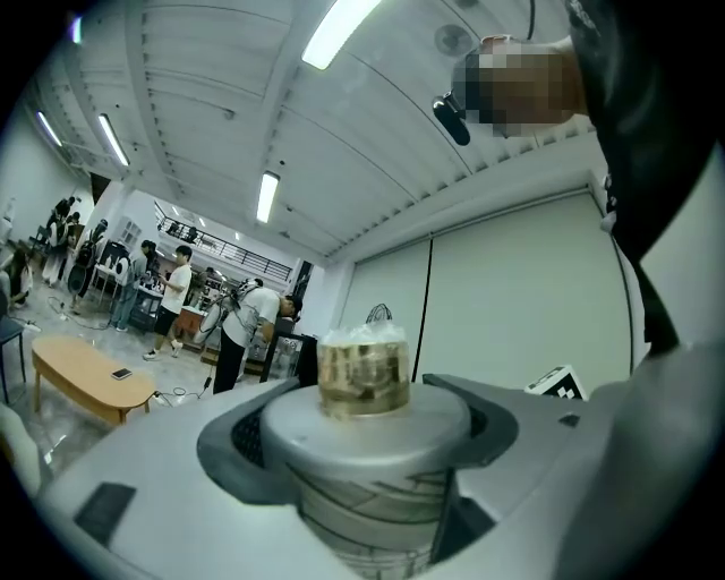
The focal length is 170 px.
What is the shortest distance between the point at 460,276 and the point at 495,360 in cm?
85.4

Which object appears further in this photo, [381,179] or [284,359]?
[381,179]

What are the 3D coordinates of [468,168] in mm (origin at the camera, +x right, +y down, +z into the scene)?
(1096, -1244, 1353)

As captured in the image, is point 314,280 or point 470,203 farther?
point 314,280

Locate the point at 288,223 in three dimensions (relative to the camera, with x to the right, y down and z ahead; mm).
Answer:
(-1457, -1330, 3154)

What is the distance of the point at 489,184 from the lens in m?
1.237

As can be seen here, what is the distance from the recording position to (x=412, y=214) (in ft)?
6.745

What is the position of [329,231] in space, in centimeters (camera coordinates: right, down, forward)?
(-61.7, -112.9, 318.0)

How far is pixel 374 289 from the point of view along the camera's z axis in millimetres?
2716

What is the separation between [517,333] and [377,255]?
2.333 metres

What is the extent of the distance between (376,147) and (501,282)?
1.744 m

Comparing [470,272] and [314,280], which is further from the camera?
[314,280]

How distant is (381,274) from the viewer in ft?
8.834

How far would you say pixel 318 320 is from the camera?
11.945 ft

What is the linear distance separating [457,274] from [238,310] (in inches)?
85.28

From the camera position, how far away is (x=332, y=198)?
2306 millimetres

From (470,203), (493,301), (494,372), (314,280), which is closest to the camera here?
(494,372)

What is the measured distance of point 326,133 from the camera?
1.345m

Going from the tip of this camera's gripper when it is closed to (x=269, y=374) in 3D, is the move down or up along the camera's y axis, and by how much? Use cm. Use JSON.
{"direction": "down", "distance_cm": 68.4}

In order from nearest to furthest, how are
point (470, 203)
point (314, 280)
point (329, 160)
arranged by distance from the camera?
point (470, 203)
point (329, 160)
point (314, 280)

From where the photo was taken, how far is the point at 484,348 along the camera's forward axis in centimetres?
119.5

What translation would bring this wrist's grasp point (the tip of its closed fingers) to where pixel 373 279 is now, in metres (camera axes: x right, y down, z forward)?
(0.197, -0.230, 2.717)

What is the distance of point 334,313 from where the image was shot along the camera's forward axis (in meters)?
3.214

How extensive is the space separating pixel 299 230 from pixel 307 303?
2.158 metres

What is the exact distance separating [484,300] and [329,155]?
218.5 centimetres

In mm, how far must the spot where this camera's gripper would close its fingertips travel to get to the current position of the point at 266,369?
1553

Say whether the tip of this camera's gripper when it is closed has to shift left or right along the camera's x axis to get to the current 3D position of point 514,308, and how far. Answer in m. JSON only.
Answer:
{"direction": "right", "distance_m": 1.212}
